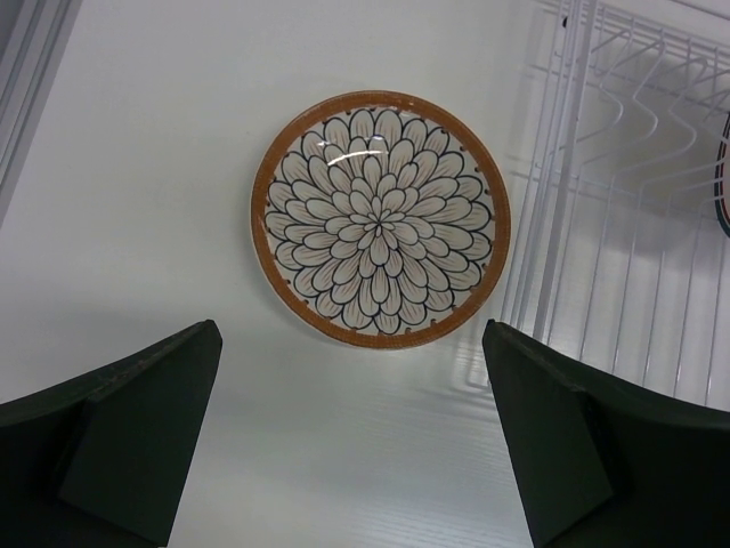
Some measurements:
Prompt: Could you estimate how far the spot at pixel <331, 523> is from the camera? (in cm) A rough figure will do. Spell it out.
Response: thirty-four centimetres

Prompt: Could you estimate how far the spot at pixel <455, 450> is from the camera? (in cm) A rough figure will do. Spell it out.
Response: thirty-six centimetres

Prompt: Could you estimate how far the spot at pixel <686, 47> is from the camera? (in cm) A rough figure will do. Spell it out.
Response: forty-five centimetres

